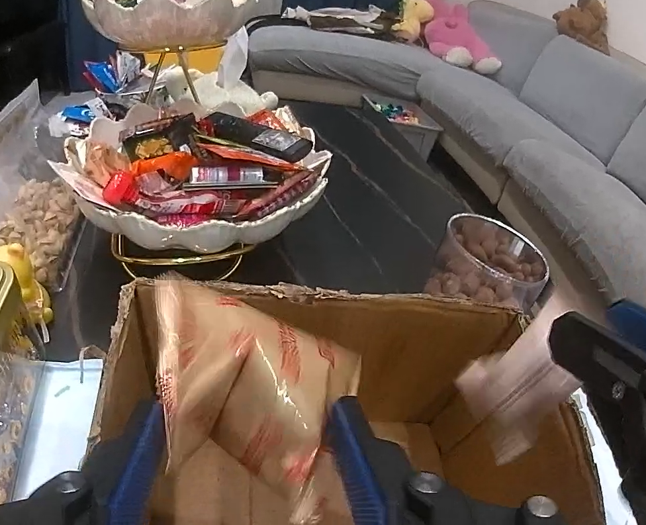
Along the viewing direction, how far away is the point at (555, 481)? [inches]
7.0
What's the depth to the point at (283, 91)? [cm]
167.8
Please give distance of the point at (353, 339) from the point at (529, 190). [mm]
1072
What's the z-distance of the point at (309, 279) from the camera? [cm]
44.6
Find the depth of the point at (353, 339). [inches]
9.0
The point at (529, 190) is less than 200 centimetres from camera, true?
Yes
